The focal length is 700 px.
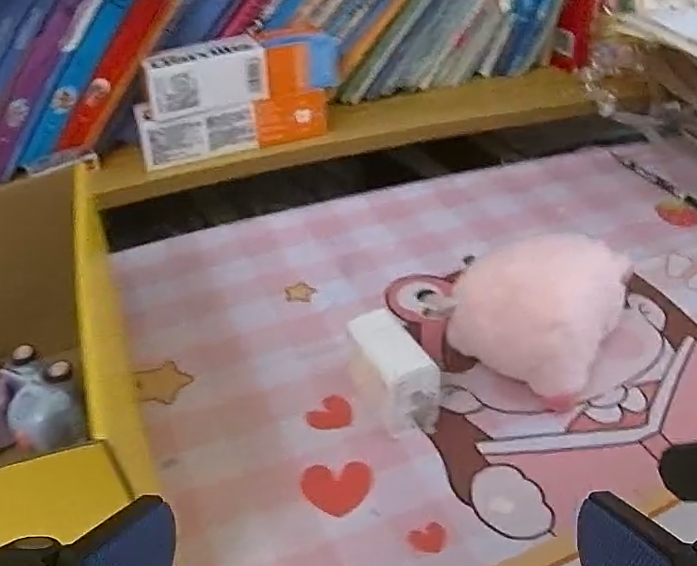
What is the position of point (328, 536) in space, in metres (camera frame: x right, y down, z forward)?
(-0.010, 0.114, 0.304)

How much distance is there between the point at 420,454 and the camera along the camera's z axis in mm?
342

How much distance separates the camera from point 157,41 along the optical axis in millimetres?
533

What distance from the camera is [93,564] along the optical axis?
0.096m

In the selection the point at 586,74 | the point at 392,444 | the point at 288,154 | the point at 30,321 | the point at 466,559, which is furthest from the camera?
the point at 586,74

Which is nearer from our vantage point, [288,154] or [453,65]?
[288,154]

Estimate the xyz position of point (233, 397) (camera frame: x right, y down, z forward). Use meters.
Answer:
(-0.064, 0.063, 0.381)

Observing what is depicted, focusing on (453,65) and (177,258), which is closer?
(177,258)

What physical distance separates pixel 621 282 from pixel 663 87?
36.4cm

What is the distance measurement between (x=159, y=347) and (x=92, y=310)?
0.164 metres

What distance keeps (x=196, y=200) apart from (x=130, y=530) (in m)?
0.541

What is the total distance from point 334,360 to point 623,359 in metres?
0.170

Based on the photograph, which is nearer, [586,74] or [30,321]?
[30,321]

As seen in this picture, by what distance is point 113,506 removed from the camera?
0.687 feet

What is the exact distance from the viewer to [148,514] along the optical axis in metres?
0.118

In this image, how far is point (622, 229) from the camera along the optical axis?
0.509 meters

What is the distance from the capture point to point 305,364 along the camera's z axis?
402 millimetres

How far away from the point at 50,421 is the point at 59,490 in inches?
5.44

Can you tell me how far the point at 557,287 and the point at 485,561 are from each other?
13.7cm

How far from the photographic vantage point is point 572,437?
1.124 ft

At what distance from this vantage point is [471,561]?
288 mm

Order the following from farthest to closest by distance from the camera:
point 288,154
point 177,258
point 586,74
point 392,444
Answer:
point 586,74 > point 288,154 > point 177,258 > point 392,444

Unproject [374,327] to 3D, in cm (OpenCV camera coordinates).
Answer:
(1.3, 2.3, 35.6)
